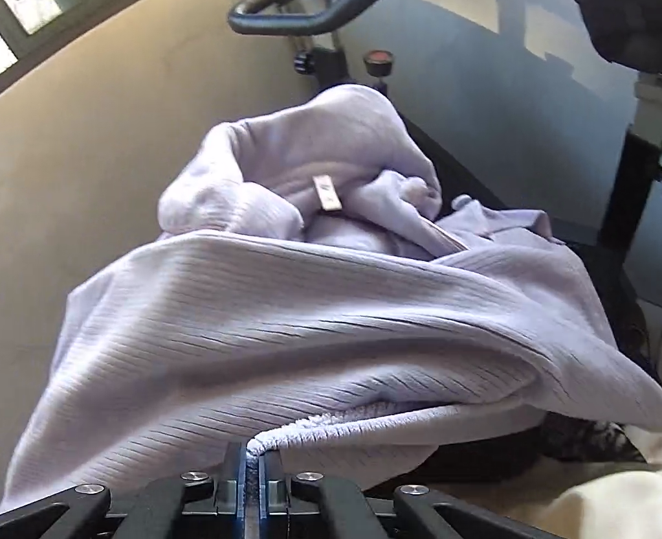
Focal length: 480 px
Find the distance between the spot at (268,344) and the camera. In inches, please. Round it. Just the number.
7
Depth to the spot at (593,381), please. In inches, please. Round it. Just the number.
8
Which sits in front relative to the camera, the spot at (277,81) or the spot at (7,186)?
spot at (7,186)
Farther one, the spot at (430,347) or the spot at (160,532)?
spot at (430,347)
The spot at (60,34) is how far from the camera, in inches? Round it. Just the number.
37
